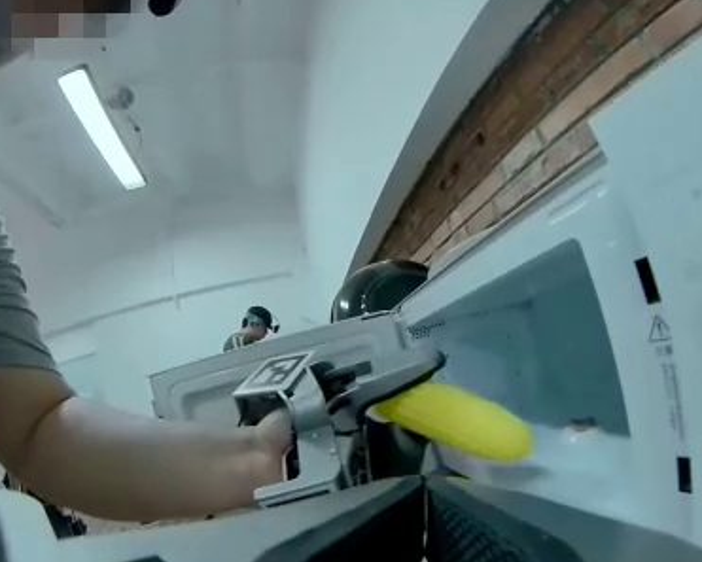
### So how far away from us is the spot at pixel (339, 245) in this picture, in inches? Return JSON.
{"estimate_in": 59.4}

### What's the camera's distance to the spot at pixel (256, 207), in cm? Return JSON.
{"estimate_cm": 325.1}

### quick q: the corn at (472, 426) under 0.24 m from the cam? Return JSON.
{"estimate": true}

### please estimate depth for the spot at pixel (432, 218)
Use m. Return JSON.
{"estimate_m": 0.837}

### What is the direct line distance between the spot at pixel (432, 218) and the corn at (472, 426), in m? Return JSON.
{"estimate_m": 0.739}

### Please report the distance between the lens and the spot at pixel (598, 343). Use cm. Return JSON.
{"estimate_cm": 30.8}

